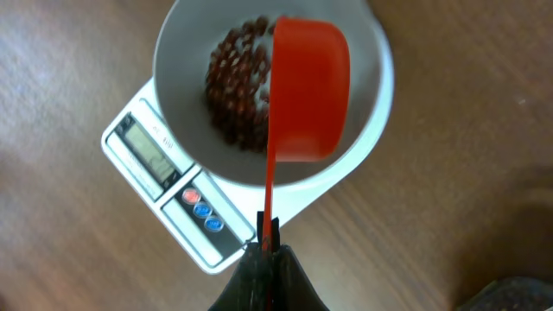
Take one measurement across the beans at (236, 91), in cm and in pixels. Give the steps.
Real size ≈ 7.7 cm
Opposite edges: (234, 145), (240, 26)
Apparent size = √((240 - 234)² + (145 - 26)²) = 119 px
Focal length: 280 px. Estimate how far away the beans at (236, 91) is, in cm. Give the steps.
Depth = focal length × real size / apparent size = 280 × 7.7 / 119 = 18.1 cm
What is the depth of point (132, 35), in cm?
24.1
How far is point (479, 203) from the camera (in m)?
0.219
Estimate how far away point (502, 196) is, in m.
0.216
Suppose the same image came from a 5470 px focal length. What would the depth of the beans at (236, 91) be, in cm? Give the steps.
Depth = focal length × real size / apparent size = 5470 × 7.7 / 119 = 353.9 cm
